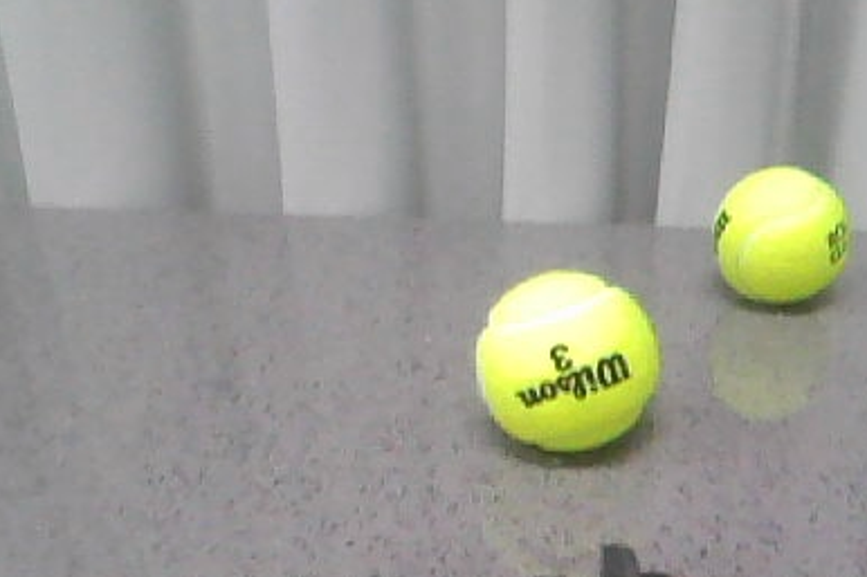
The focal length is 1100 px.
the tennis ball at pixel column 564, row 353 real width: 0.07 metres
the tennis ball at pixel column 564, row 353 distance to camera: 0.40 metres
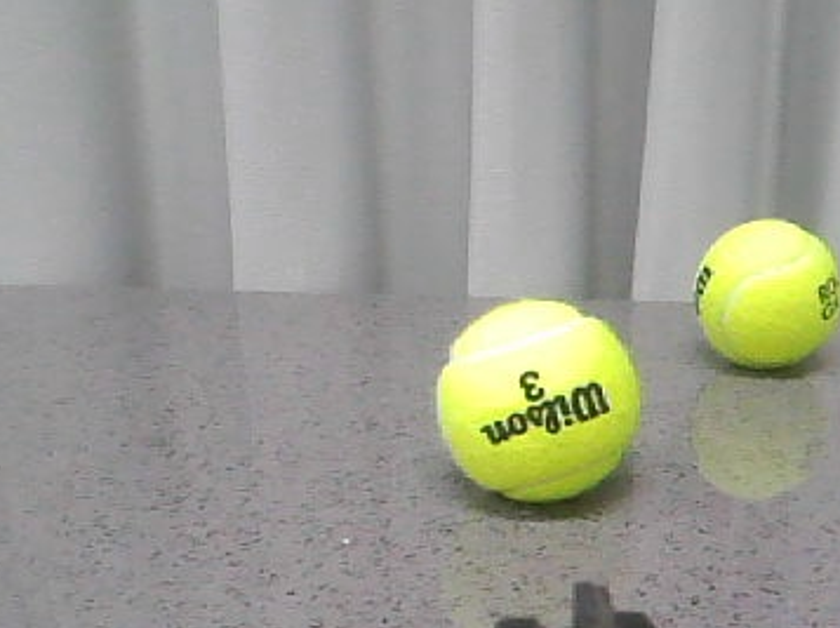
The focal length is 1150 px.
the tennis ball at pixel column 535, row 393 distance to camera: 0.37 metres
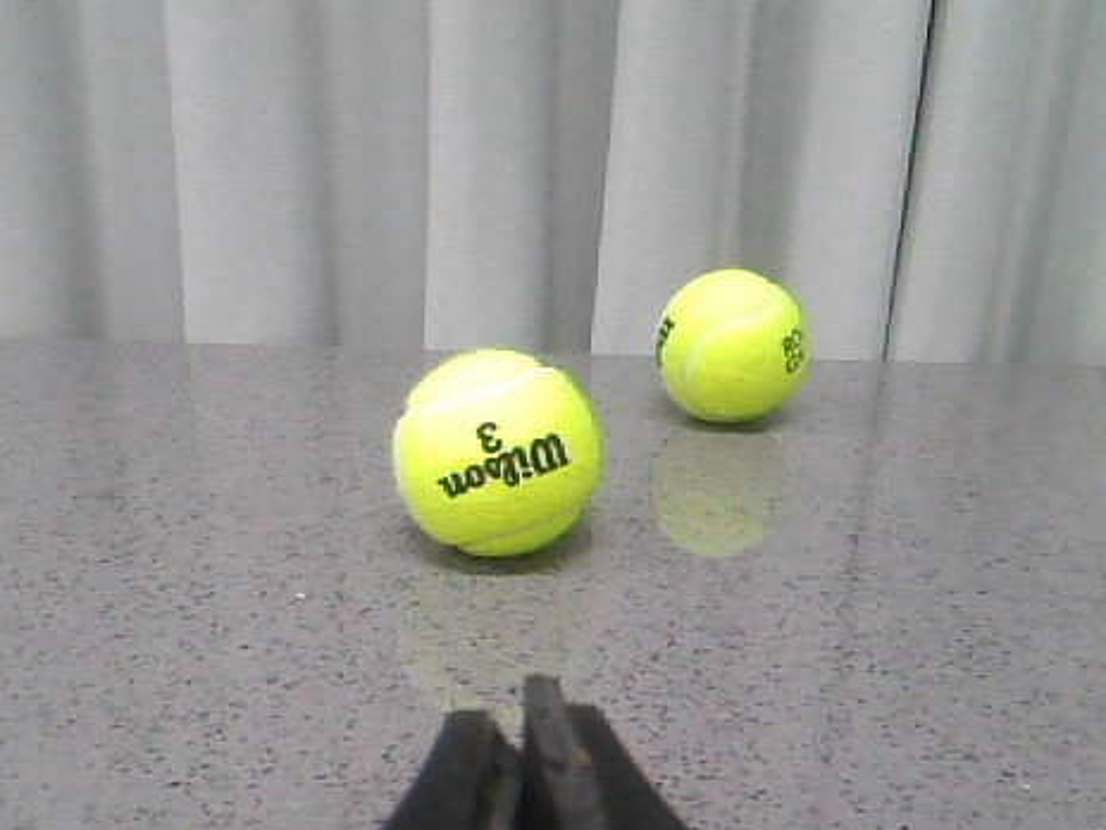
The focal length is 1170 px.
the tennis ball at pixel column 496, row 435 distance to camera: 0.37 metres
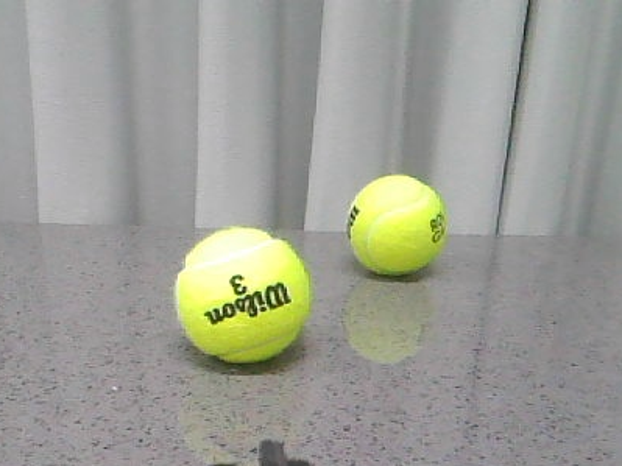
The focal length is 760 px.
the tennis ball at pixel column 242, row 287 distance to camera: 0.37 metres
